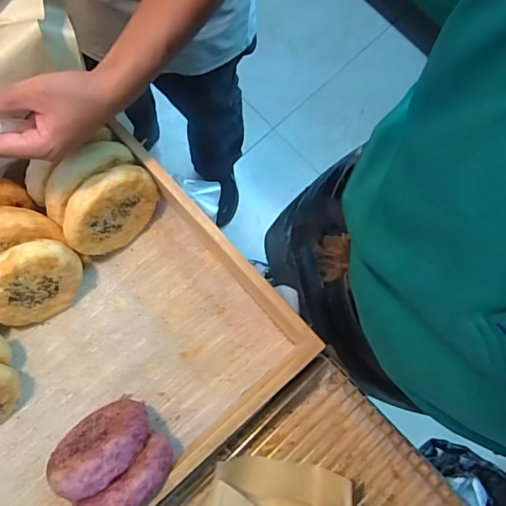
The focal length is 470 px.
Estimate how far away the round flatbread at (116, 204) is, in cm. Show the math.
Edges: (65, 209), (155, 209)
Real size ≈ 10.5 cm
Size in pixels = 155 - 65 = 90 px
Depth = focal length · real size / size in pixels = 470 · 10.5 / 90 = 54.8 cm
